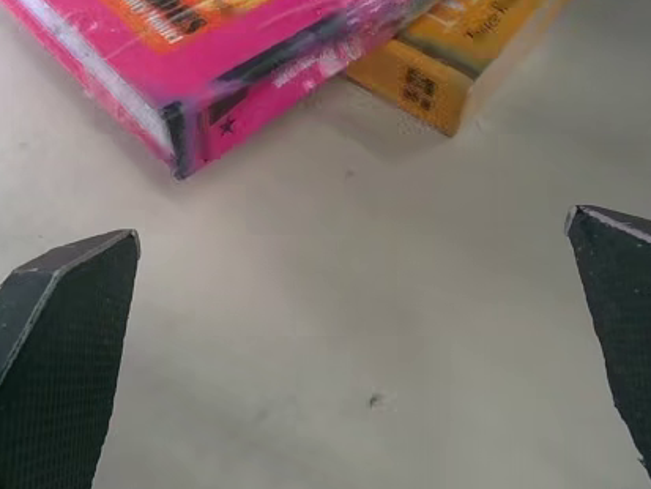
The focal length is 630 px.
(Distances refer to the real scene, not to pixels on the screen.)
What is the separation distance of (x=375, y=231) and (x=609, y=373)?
9.3 centimetres

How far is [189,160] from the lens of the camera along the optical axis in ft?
0.56

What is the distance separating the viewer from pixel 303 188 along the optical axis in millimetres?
186

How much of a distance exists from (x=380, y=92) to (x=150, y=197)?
85 millimetres

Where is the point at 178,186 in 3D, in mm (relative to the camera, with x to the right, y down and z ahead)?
(-43, -17, 183)

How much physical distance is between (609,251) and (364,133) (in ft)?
0.39

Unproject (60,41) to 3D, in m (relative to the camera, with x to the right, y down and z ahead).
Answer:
(-0.081, -0.062, 0.183)

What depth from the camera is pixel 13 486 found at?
2.40 inches

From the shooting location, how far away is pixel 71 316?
0.242 feet

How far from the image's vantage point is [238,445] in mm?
142

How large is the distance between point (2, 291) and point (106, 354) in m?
0.02

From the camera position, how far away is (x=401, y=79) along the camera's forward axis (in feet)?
0.67

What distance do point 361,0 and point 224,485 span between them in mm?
136

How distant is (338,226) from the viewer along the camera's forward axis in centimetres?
18.0

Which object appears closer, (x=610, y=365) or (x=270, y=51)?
(x=610, y=365)

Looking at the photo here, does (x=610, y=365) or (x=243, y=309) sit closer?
(x=610, y=365)

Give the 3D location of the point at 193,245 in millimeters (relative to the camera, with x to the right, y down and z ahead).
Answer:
(-37, 0, 172)

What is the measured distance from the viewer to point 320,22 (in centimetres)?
17.6

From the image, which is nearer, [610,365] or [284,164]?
[610,365]

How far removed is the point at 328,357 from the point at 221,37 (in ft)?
0.30

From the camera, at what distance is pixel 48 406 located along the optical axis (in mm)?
67
